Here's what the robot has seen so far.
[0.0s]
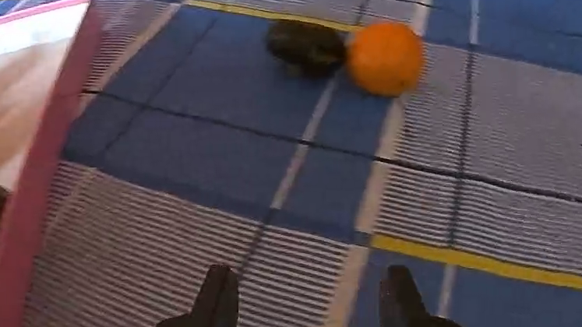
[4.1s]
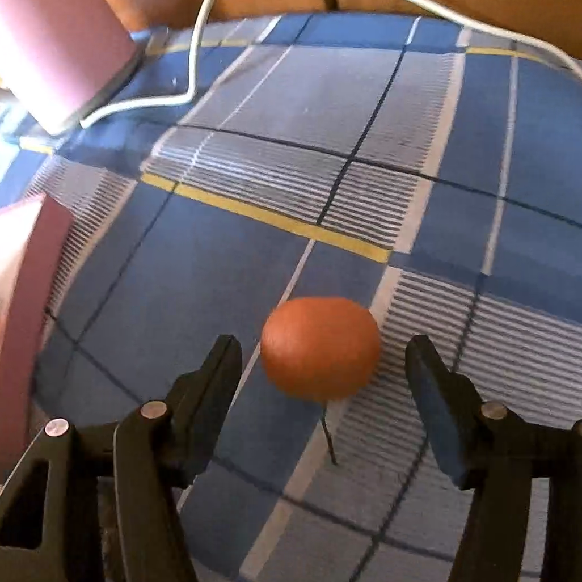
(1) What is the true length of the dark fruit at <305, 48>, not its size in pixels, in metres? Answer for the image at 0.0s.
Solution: 0.045 meters
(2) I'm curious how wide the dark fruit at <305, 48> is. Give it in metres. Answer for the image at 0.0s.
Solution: 0.028 meters
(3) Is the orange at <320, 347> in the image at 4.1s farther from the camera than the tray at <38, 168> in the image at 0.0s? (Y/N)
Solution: N
